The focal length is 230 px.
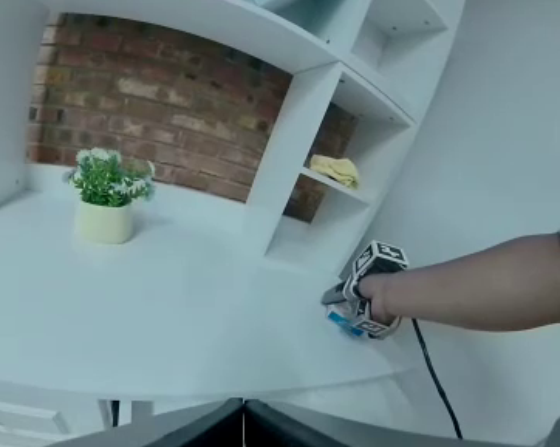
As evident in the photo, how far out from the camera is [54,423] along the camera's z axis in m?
0.146

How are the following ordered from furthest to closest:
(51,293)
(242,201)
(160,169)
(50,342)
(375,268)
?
(242,201), (160,169), (375,268), (51,293), (50,342)

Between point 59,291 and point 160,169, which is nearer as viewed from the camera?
point 59,291

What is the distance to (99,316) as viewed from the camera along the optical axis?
0.244 meters

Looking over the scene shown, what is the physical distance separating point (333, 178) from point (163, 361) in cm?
56.1

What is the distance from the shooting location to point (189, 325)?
0.306m

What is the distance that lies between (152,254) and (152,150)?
1.343ft

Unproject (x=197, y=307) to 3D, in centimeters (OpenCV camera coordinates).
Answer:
(-13.6, 13.6, 35.2)

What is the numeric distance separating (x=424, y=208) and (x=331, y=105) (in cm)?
51.4

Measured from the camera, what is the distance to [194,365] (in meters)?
0.244

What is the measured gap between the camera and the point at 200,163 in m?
0.759

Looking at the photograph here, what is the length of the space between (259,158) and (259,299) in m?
0.540

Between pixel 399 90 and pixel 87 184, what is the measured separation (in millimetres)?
752

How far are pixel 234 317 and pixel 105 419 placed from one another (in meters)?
0.254

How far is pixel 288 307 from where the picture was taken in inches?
18.35

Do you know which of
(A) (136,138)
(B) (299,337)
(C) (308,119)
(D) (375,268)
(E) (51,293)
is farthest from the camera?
(A) (136,138)

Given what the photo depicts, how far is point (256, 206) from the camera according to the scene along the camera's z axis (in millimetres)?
699

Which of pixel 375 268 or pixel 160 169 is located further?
pixel 160 169

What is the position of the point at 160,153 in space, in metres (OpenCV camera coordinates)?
(-0.369, -0.237, 0.696)

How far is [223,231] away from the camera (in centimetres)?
70.1

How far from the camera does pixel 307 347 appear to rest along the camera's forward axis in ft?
1.219

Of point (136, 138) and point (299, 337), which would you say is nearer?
point (299, 337)

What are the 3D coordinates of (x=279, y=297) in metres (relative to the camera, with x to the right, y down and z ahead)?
(0.001, 0.157, 0.482)
